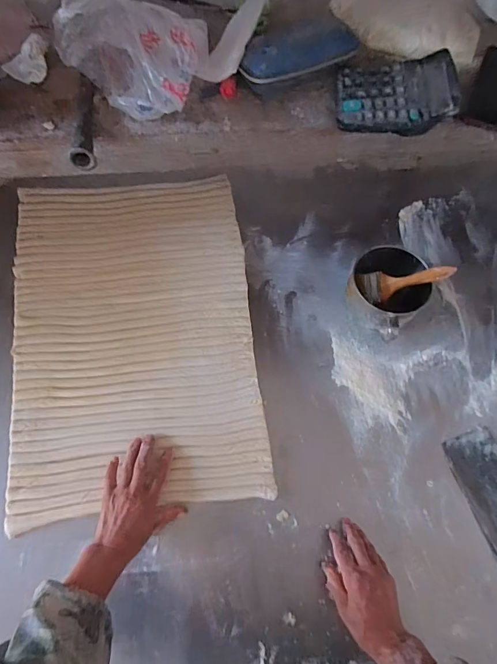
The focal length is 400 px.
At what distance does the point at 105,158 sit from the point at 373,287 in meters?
0.514

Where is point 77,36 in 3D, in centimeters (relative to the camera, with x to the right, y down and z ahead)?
(-21.3, -36.9, 49.6)

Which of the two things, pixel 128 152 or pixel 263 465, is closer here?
pixel 128 152

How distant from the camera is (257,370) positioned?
0.748 m

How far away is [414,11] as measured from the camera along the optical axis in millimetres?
573

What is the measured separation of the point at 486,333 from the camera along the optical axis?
2.560 feet

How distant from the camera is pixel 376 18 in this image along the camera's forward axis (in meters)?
0.592

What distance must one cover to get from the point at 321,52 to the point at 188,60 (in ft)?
0.573

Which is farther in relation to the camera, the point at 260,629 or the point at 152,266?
the point at 152,266

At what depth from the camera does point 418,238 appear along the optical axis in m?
0.871

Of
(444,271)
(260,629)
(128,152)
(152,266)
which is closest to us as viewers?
(128,152)

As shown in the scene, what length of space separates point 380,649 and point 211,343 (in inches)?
19.98

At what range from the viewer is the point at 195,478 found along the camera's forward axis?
65.7cm

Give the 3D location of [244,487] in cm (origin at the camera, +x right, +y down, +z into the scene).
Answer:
(-0.6, 25.4, 65.0)

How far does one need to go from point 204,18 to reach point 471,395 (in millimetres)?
777

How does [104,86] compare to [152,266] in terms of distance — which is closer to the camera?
[104,86]

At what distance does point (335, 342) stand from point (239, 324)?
0.621 ft

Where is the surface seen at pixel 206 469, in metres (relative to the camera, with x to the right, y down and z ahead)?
(-0.070, 0.229, 0.661)

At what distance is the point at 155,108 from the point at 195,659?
759mm

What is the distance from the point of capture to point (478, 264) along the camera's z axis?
845 mm

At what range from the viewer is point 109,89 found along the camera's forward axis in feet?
1.763

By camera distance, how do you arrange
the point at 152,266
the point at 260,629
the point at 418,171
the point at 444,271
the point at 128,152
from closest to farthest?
the point at 128,152
the point at 260,629
the point at 444,271
the point at 152,266
the point at 418,171

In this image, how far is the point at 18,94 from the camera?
55.6cm
